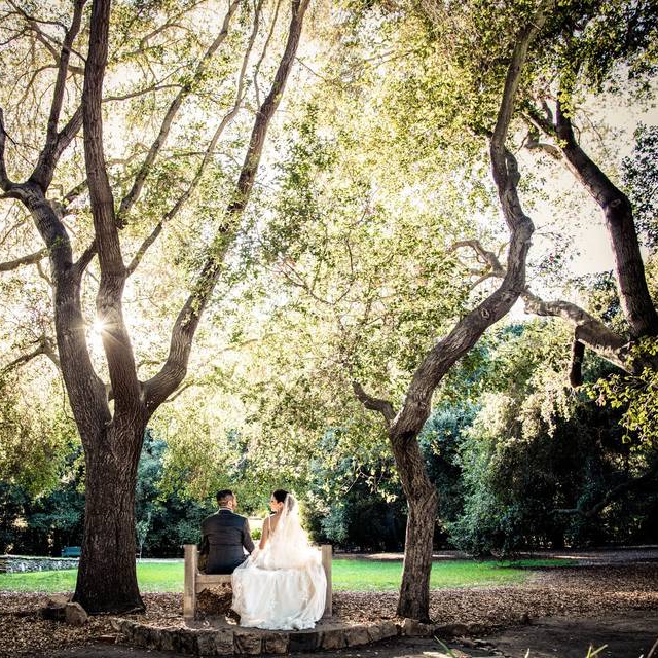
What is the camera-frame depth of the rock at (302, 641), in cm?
743.8
